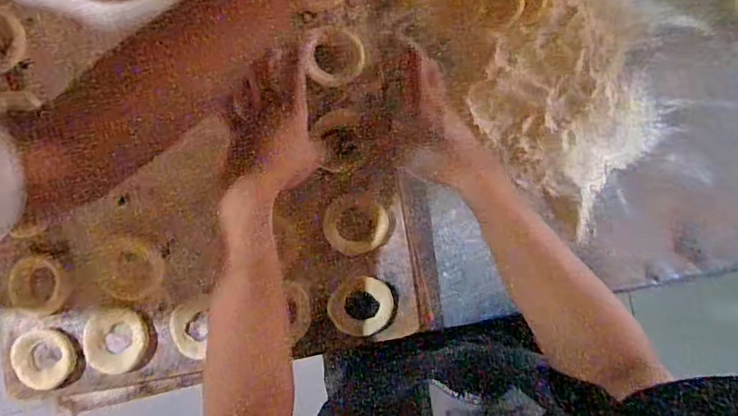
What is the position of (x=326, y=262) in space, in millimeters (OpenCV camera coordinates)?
(-43, 55, 529)

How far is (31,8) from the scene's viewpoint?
0.52 m

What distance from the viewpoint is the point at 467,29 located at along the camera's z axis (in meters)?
0.56

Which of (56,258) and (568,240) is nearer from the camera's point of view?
(56,258)

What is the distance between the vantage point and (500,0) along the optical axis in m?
0.56

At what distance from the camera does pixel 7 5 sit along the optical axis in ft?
1.70

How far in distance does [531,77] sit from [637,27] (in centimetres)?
13.8

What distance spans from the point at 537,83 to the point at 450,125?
0.11m

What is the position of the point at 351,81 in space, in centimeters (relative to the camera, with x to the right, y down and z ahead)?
(-1.8, -13.1, 53.5)

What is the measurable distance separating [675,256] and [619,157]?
12.6cm

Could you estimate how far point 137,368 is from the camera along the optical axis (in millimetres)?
526

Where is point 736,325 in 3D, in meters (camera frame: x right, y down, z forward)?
(0.391, 0.125, 0.553)

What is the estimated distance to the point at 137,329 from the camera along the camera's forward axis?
528mm

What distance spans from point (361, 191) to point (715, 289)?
1.306 feet

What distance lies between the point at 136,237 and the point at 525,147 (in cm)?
42.6

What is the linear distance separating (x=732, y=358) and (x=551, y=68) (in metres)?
0.36

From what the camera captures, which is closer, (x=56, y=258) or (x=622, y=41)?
(x=56, y=258)

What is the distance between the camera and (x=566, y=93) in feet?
1.89

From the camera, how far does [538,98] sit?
1.886 feet

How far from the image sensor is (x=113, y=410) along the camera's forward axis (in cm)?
151.9
